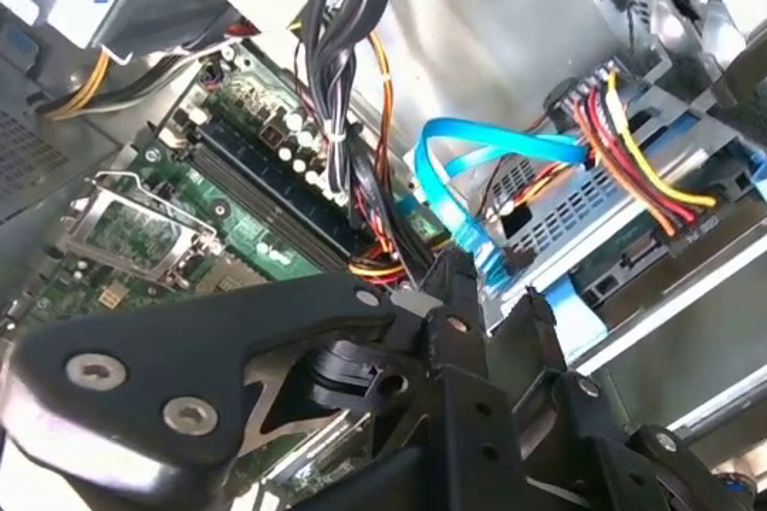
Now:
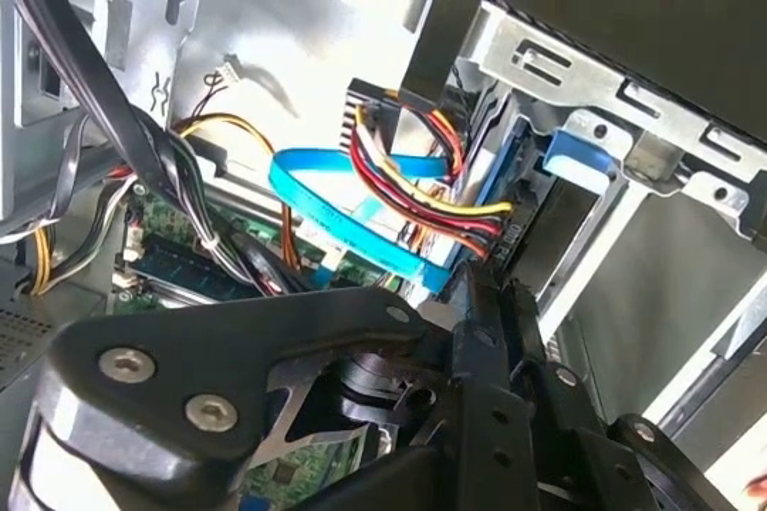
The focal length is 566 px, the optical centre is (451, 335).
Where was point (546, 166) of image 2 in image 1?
[756, 183]
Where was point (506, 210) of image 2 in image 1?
[707, 206]
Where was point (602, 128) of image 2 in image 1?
out of view
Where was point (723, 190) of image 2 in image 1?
out of view
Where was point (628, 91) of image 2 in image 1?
out of view
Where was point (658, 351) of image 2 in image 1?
[689, 355]
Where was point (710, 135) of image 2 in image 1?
out of view
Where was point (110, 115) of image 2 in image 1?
out of view
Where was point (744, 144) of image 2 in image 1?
out of view
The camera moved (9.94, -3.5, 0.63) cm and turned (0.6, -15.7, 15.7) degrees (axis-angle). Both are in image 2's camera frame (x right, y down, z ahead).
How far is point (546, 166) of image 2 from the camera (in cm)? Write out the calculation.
In image 1: (756, 183)
Lens distortion: small
With the camera's turn undone = (756, 183) rotated by (-0.6, 15.7, -15.7) degrees = (924, 42)
Parallax in x = 924 - 546 = 378 px
Pixels from centre = 924 - 451 = 473 px
Depth = (focal length * move right - pixels from centre * move ahead) / parallax = (566 * 9.94 - 473 * 0.63) / 378 = (5626.04 - 297.99) / 378 = 5328.05 / 378 = 14.1 cm
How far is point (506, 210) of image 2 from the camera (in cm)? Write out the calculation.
In image 1: (707, 206)
Lens distortion: small
With the camera's turn undone = (707, 206) rotated by (-0.6, 15.7, -15.7) degrees = (867, 91)
Parallax in x = 867 - 506 = 361 px
Pixels from centre = 867 - 451 = 416 px
Depth = (focal length * move right - pixels from centre * move ahead) / parallax = (566 * 9.94 - 416 * 0.63) / 361 = (5626.04 - 262.08) / 361 = 5363.96 / 361 = 14.9 cm
